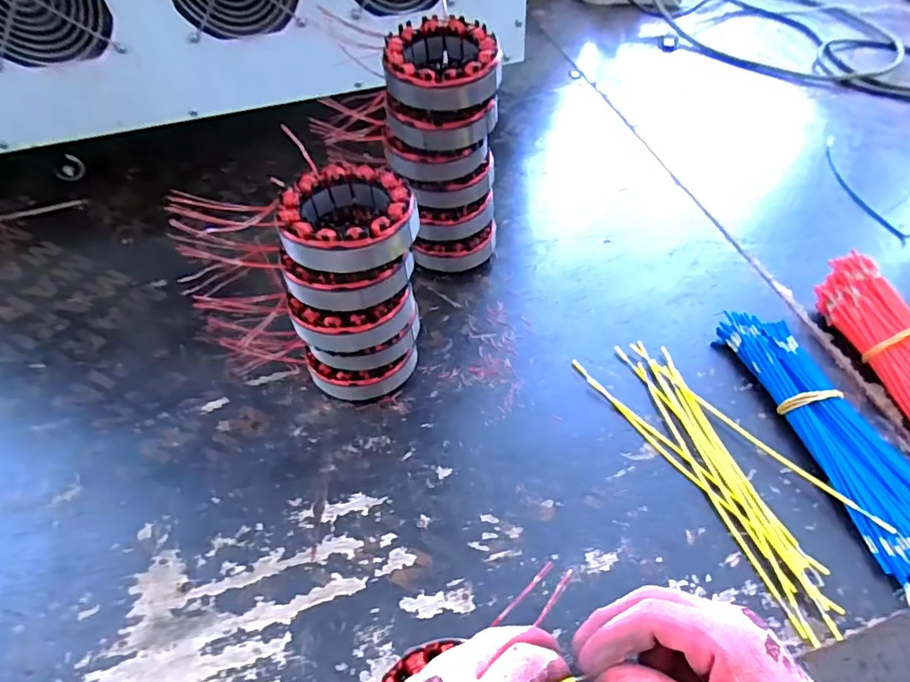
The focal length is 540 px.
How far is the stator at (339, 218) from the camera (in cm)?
35.2
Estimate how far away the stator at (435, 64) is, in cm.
41.2
